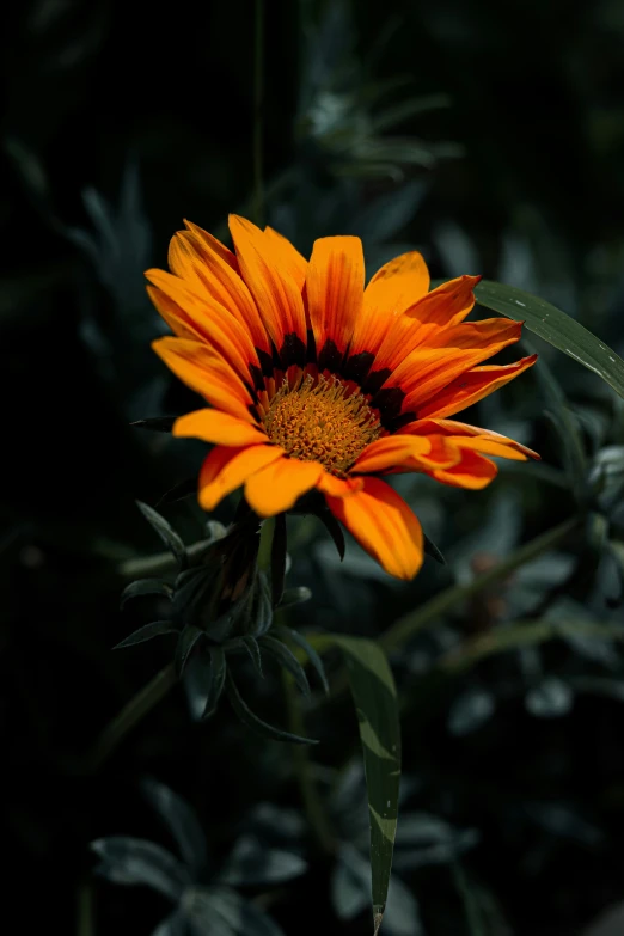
Depth of the orange petal at pixel <271, 288> from the viewer, in inches? Answer in a sentence. The orange petal at pixel <271, 288> lies at roughly 11.0 inches from the camera.
Let me know the depth of the pollen center disc. (in inches) Answer in a sentence. Measured from the camera, the pollen center disc is 11.5 inches away.
Compare the depth of the spot at pixel <457, 470> and the orange flower; which is closer to the camera? Answer in a sentence. Of the spot at pixel <457, 470> and the orange flower, the lower depth value goes to the spot at pixel <457, 470>.
the depth at the spot at pixel <212, 736>, in inches? Answer in a sentence. Along the camera's viewing axis, the spot at pixel <212, 736> is 15.5 inches out.
Compute the depth of the spot at pixel <242, 778> in camera coordinates. (in inches) Tell me briefly. The depth of the spot at pixel <242, 778> is 15.5 inches.
How far back from the lens is the spot at pixel <230, 788>, in inches? Tell me briefly. The depth of the spot at pixel <230, 788> is 15.6 inches.
What's the straight distance from the orange petal at pixel <271, 288> over to the spot at pixel <230, 788>, in inches? Answer in a sentence. Taking depth into account, the orange petal at pixel <271, 288> and the spot at pixel <230, 788> are 6.5 inches apart.
